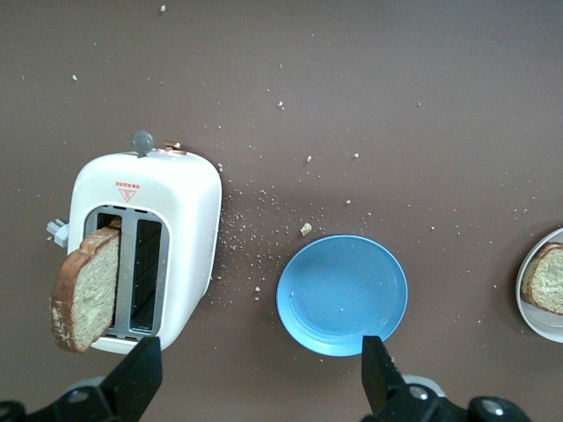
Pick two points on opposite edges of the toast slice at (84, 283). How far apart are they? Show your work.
Actual size ≈ 10.7 cm
Opposite edges: (77, 352), (89, 235)
Size in pixels = √((89 - 77)² + (352 - 235)²) = 118 px
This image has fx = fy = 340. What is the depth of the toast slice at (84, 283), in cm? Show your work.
Distance from the camera = focal length · actual size / size in pixels = 340 · 10.7 / 118 = 30.8 cm
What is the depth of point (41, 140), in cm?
48.2
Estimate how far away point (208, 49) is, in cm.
46.1
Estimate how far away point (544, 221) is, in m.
0.52
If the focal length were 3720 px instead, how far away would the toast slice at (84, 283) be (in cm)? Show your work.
Distance from the camera = focal length · actual size / size in pixels = 3720 · 10.7 / 118 = 337.3 cm
